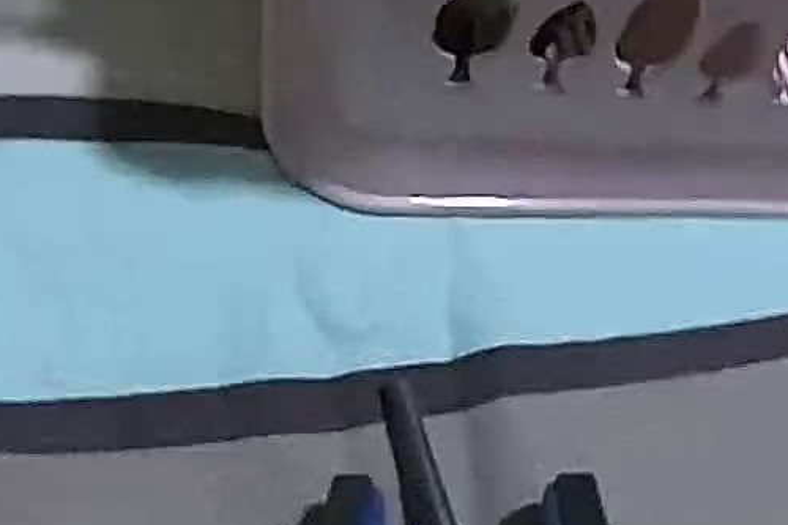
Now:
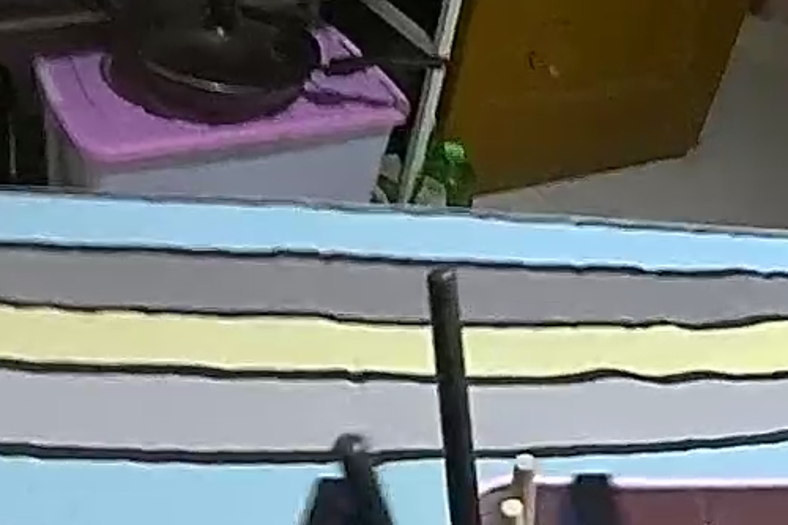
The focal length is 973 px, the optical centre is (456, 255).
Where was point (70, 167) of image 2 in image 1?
out of view
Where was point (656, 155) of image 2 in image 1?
out of view
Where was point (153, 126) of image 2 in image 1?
out of view
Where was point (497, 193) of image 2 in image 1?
out of view
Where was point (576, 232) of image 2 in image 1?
out of view
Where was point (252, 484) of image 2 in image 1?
out of view
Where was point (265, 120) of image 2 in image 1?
out of view
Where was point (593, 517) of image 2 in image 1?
on the gripper
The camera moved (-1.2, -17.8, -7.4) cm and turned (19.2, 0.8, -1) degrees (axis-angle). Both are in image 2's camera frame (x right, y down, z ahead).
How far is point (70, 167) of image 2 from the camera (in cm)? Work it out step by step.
In image 1: out of view, so can't triangulate
Depth ≈ 127.5 cm
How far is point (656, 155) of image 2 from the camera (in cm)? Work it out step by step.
In image 1: out of view, so can't triangulate
Depth ≈ 224.3 cm
